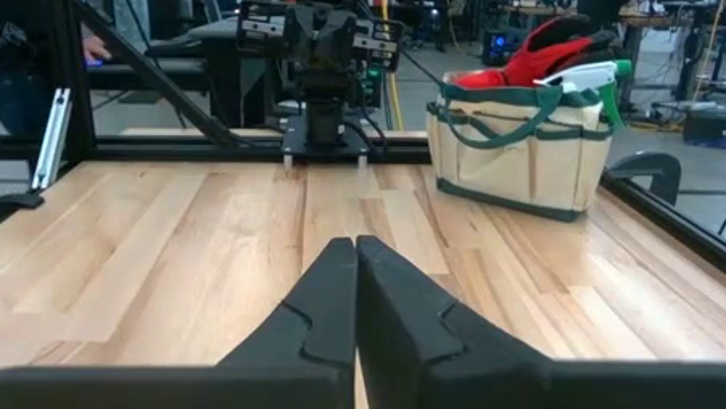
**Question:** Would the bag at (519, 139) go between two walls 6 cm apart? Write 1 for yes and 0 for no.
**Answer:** 0

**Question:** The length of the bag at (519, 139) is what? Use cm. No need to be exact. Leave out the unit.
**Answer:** 19

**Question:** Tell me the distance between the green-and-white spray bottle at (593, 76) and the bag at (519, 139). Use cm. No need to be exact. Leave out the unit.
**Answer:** 10

